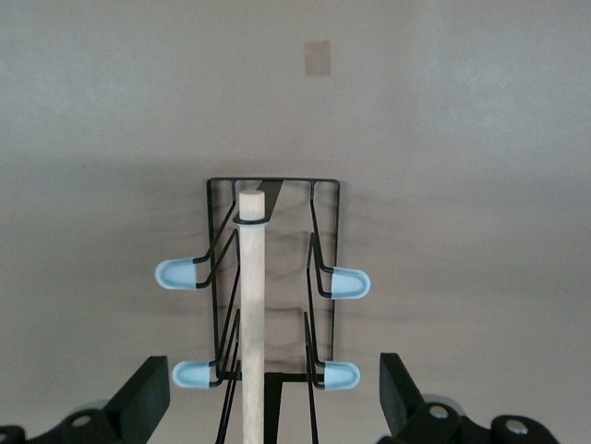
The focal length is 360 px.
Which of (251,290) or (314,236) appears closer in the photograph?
(251,290)

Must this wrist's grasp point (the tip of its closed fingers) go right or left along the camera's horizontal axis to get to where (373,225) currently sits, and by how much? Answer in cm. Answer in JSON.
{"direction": "right", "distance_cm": 8.7}

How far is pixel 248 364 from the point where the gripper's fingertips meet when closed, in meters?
0.06

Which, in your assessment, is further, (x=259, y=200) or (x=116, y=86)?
(x=116, y=86)

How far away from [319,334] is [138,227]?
0.23m

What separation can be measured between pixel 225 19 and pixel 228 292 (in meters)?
0.27

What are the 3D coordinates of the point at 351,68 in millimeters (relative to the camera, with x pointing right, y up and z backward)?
(49, 145, -328)

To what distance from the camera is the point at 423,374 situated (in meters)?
0.41

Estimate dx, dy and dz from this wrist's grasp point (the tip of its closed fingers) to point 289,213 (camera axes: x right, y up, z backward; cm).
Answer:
(0.1, 7.5, -20.1)

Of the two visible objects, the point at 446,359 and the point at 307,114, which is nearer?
the point at 307,114

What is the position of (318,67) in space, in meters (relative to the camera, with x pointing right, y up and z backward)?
(0.018, 0.145, -0.329)

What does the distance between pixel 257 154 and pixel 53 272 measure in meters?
0.26

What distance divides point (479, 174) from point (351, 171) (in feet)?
0.42

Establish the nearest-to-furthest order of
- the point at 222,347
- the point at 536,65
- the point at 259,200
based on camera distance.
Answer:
the point at 259,200 → the point at 536,65 → the point at 222,347

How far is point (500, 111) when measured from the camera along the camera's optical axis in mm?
337

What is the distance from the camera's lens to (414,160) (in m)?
0.35

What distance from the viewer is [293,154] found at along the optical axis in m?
0.35

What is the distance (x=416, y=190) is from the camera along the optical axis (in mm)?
357

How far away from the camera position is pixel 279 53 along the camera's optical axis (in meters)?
0.33

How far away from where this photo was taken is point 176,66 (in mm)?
329

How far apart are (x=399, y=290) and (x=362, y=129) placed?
0.17 m

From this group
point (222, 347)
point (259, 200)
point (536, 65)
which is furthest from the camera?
point (222, 347)

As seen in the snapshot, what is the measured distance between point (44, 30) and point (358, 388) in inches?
19.12

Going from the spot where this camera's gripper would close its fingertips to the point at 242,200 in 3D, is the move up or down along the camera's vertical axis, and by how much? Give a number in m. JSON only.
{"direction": "up", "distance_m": 0.075}

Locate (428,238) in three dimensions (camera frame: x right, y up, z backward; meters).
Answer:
(0.134, -0.013, -0.370)

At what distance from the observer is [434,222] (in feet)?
1.20

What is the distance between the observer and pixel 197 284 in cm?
22.4
